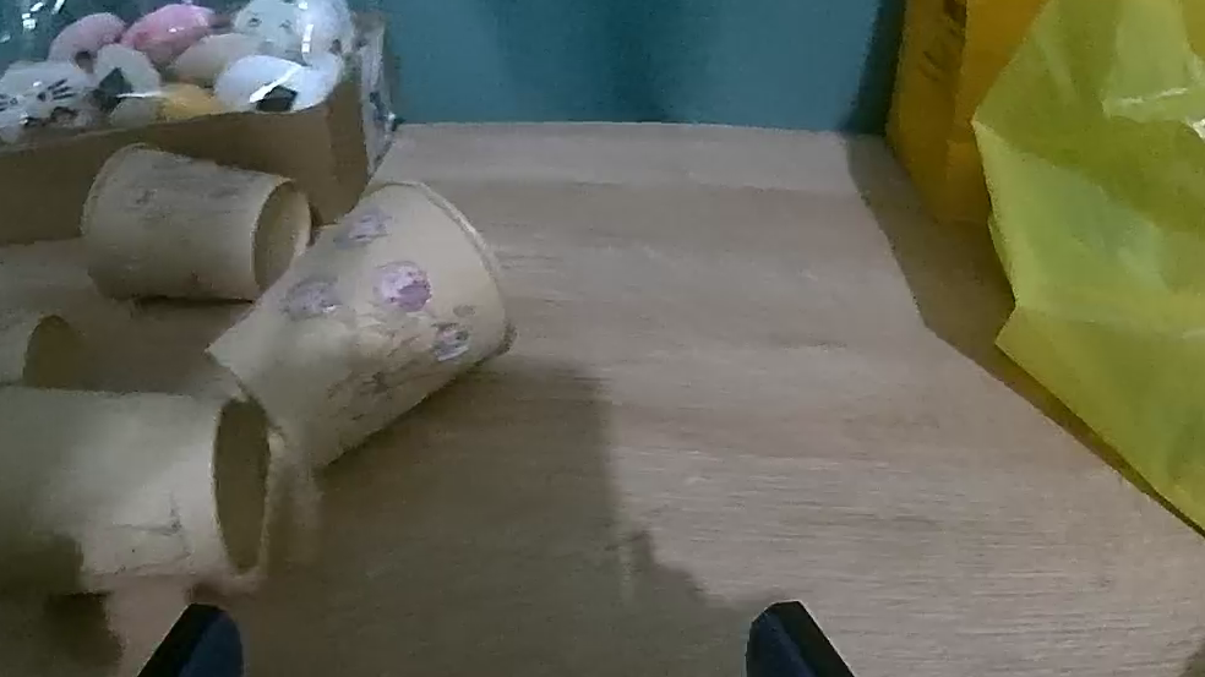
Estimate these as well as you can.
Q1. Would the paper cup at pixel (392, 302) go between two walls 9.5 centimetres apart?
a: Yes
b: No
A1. a

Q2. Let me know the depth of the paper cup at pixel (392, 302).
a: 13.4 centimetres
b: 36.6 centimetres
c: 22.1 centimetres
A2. c

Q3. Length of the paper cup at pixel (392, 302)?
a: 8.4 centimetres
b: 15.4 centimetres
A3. a

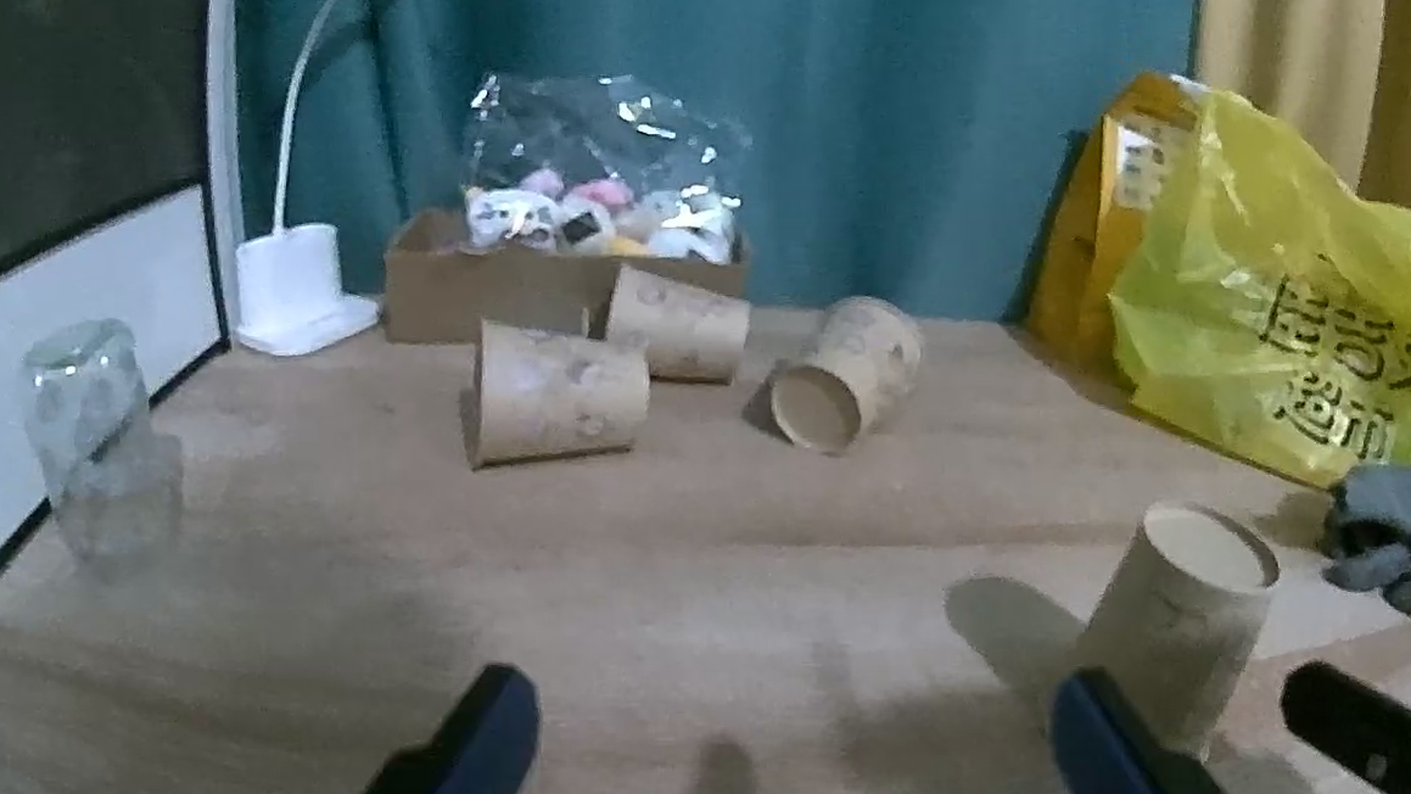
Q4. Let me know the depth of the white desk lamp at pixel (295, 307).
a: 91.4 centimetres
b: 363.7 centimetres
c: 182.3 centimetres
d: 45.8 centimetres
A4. d

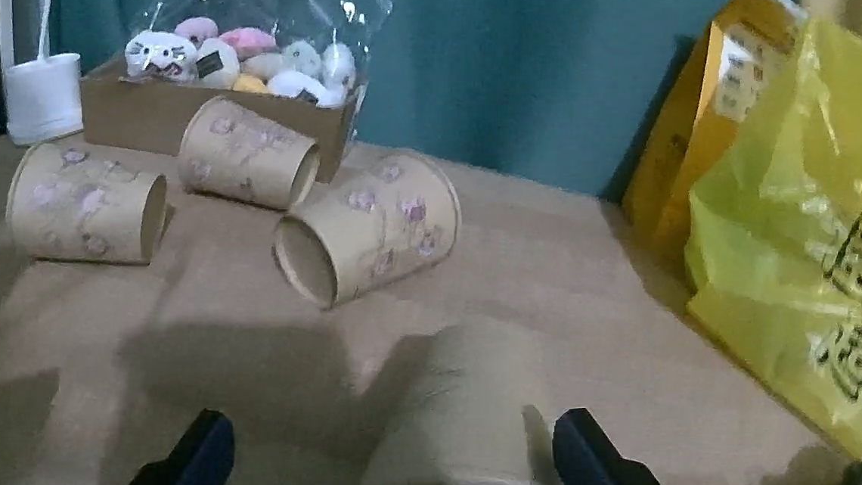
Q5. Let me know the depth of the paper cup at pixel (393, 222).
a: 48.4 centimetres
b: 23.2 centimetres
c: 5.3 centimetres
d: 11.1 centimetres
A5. b

